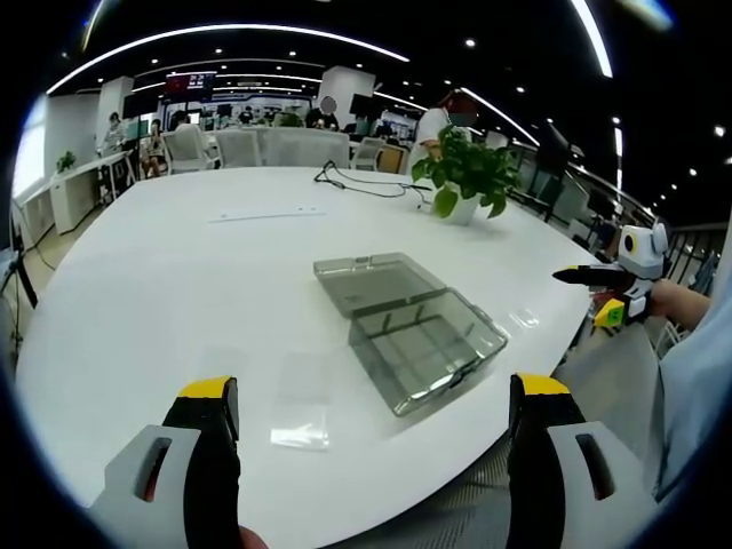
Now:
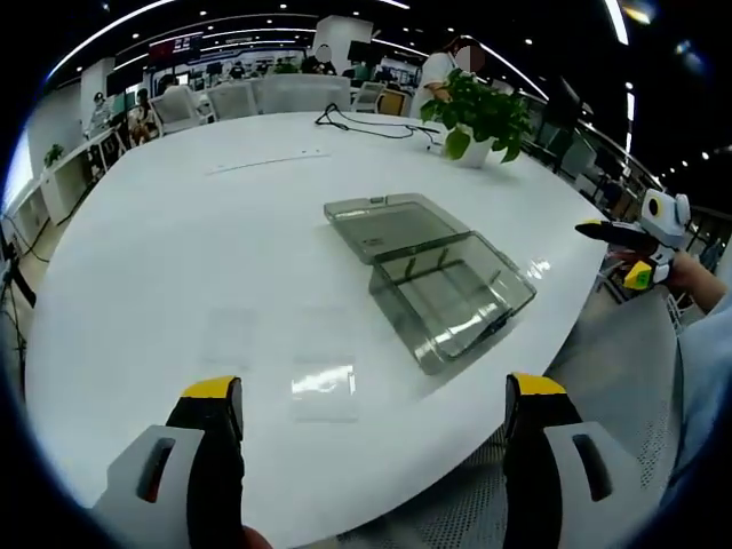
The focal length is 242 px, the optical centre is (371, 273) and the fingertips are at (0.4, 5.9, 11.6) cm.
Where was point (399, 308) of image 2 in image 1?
[373, 358]
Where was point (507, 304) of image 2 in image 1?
[478, 353]
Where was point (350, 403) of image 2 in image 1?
[323, 439]
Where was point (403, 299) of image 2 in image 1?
[375, 351]
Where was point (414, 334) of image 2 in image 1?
[385, 382]
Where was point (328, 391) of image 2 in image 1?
[304, 428]
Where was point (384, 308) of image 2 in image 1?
[361, 358]
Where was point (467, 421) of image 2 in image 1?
[436, 458]
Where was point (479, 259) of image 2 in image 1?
[455, 313]
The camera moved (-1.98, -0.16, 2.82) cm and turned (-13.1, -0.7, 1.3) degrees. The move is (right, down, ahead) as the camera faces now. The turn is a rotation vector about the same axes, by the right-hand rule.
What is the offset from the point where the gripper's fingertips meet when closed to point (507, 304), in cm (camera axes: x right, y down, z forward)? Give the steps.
Same point in image 1: (478, 353)
Lens distortion: too large to triangulate
Depth by eye ~ 26.4 cm
Right of the camera ~ 16.7 cm
Down from the camera ~ 3.9 cm
Offset = (right, down, depth) - fingertips = (16.7, 3.9, 26.4) - (0.4, 5.9, 11.6) = (16.3, -2.0, 14.8) cm
Is that point where the fingertips would close? no
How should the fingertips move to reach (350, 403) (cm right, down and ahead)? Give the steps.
Same point in image 1: (323, 439)
Lens distortion: too large to triangulate
Depth by eye ~ 16.8 cm
Right of the camera ~ -1.7 cm
Down from the camera ~ 10.1 cm
Offset = (right, down, depth) - fingertips = (-1.7, 10.1, 16.8) - (0.4, 5.9, 11.6) = (-2.1, 4.2, 5.2) cm
Is that point where the fingertips would close? no
